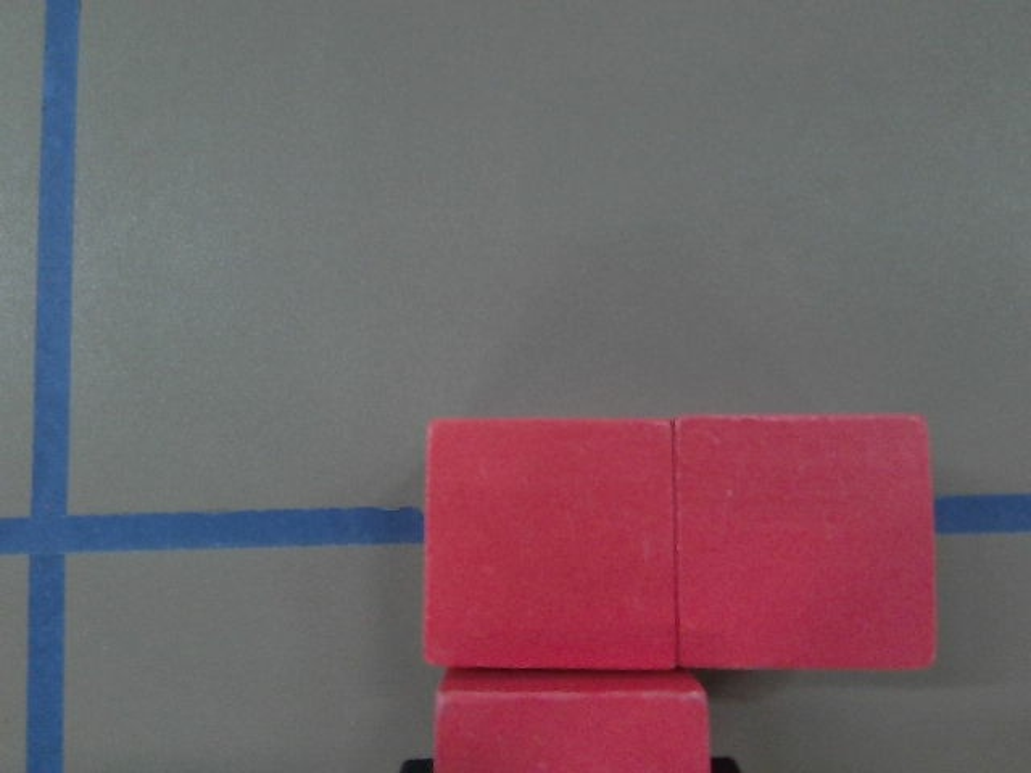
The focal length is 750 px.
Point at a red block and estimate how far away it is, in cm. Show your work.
Pixel: (807, 511)
Opposite edges: (679, 542), (933, 542)
Span in the image = 933 - 679 = 254 px
True span ≈ 5.1 cm
Distance = focal length × true span / span in the image = 750 × 5.1 / 254 = 15.1 cm
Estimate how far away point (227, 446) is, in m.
0.202
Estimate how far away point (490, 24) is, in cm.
21.2
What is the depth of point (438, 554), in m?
0.152
